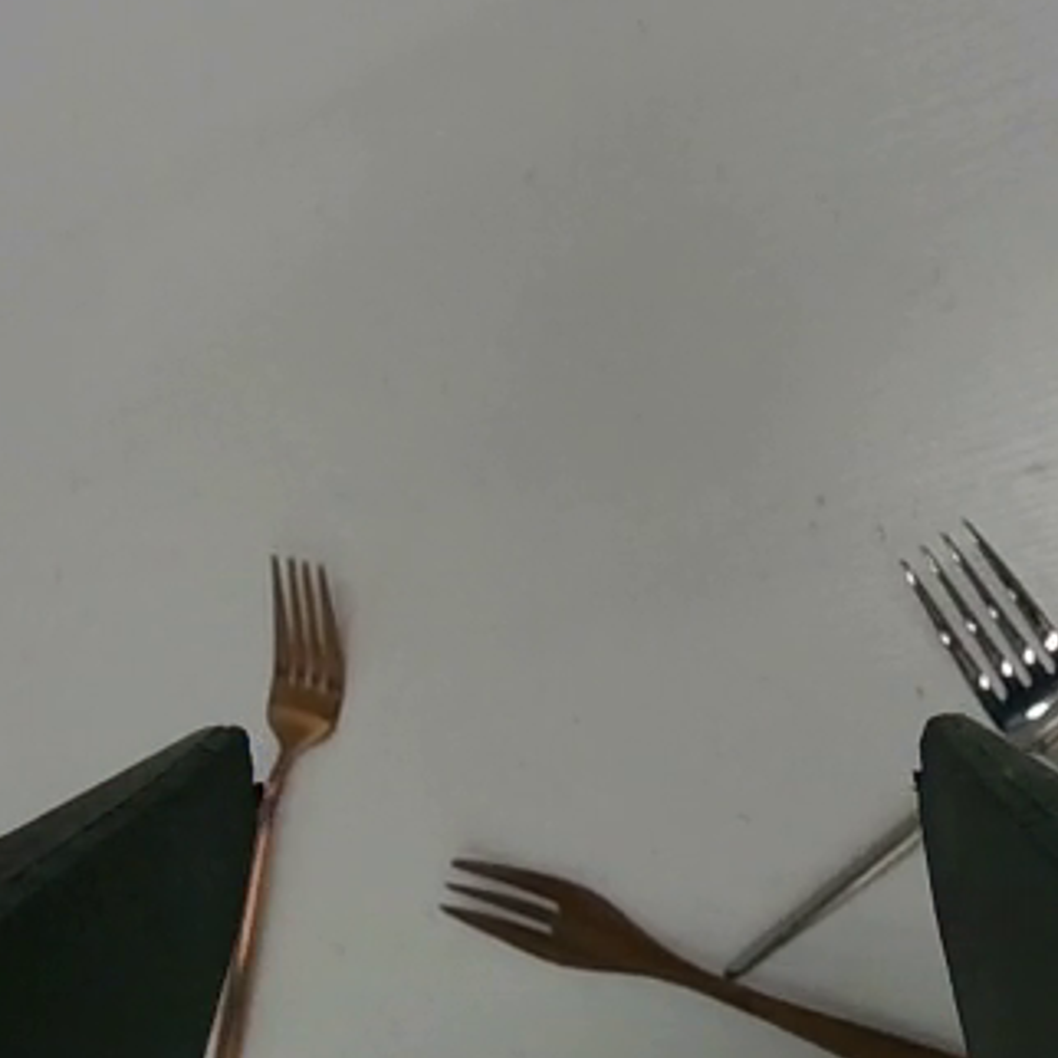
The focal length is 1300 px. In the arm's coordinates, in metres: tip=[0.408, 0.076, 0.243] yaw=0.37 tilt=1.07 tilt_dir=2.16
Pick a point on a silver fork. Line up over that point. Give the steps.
Silver fork: at (1007, 652)
Going straight down, the gripper lands at: (905, 766)
Gap right in the picture ≈ 0.028 m
Gap up in the picture ≈ 0.029 m
Picture right, in the arm's axes = (cos(yaw), sin(yaw)) = (cos(0.37), sin(0.37)) = (0.932, 0.362)
Picture up, in the arm's axes = (-sin(yaw), cos(yaw)) = (-0.362, 0.932)
Move = gap right × picture right + gap up × picture up = 0.028 × (0.932, 0.362) + 0.029 × (-0.362, 0.932) = (0.016, 0.037) m
Target = tip + move = (0.408, 0.076) + (0.016, 0.037) = (0.424, 0.113) m
Length of the move = √(0.016² + 0.037²) = 0.040 m
Lined up already (within 0.02 m)? 0.040 ≥ 0.02, so no
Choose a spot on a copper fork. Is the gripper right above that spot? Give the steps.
Copper fork: at (307, 694)
Going straight down, the gripper lands at: (905, 766)
Gap right in the picture ≈ -0.185 m
Gap up in the picture ≈ 0.024 m
Picture right, in the arm's axes = (cos(yaw), sin(yaw)) = (cos(0.37), sin(0.37)) = (0.932, 0.362)
Picture up, in the arm's axes = (-sin(yaw), cos(yaw)) = (-0.362, 0.932)
Move = gap right × picture right + gap up × picture up = -0.185 × (0.932, 0.362) + 0.024 × (-0.362, 0.932) = (-0.181, -0.045) m
Target = tip + move = (0.408, 0.076) + (-0.181, -0.045) = (0.227, 0.031) m
Length of the move = √((-0.181)² + (-0.045)²) = 0.187 m
Lined up (within 0.02 m)? 0.187 ≥ 0.02, so no
